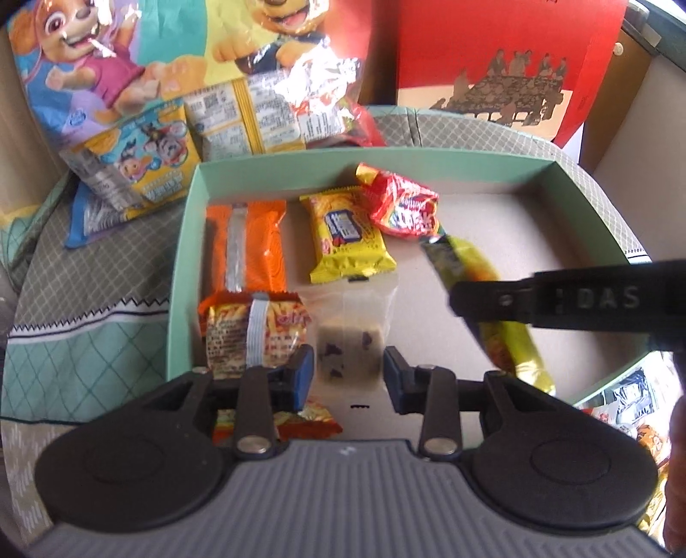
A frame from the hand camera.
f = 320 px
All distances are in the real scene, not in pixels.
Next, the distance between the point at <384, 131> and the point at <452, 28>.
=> ~6.5 inches
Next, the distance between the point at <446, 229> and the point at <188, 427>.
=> ~10.4 inches
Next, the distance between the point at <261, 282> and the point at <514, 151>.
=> ~15.2 inches
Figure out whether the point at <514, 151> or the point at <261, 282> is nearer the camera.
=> the point at <261, 282>
